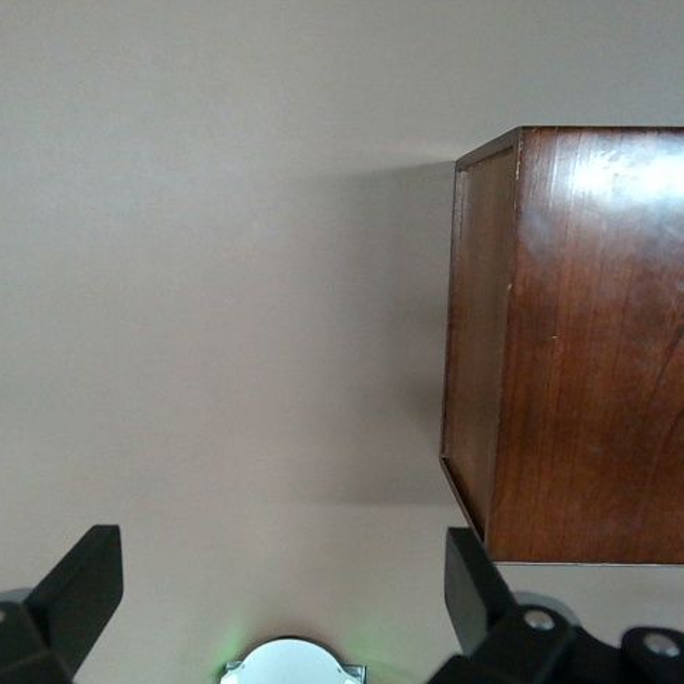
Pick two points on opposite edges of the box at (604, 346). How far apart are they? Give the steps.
Actual size ≈ 33.9 cm
Endpoints: (604, 127), (604, 560)
Apparent size = 560 − 127 = 433 px
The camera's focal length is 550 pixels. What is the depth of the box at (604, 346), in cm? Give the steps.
Distance from the camera = focal length × actual size ÷ apparent size = 550 × 33.9 ÷ 433 = 43.1 cm
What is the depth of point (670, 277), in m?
0.40
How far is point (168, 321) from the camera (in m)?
0.64
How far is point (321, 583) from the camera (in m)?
0.70
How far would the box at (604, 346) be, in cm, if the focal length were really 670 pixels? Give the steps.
Distance from the camera = focal length × actual size ÷ apparent size = 670 × 33.9 ÷ 433 = 52.5 cm
